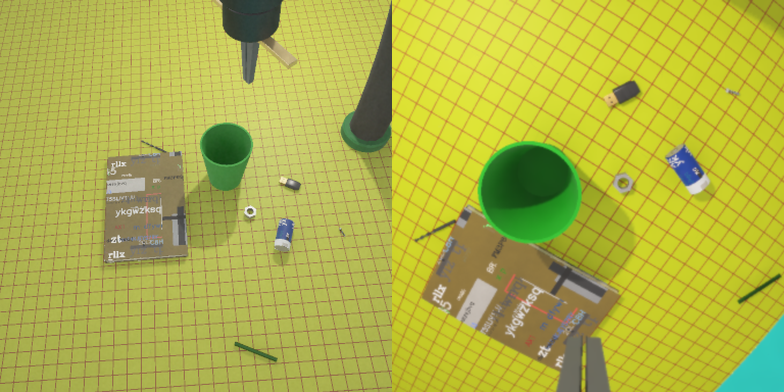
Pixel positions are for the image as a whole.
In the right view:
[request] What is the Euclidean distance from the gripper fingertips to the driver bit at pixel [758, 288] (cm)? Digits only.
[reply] 39.6
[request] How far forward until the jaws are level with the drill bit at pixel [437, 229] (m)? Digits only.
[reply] 0.289
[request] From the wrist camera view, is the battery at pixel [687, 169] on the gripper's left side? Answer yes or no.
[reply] no
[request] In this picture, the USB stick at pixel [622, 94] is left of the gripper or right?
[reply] right
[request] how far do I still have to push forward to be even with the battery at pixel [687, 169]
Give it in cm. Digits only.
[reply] 27.3
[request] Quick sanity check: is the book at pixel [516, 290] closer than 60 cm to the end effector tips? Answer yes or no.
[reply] yes
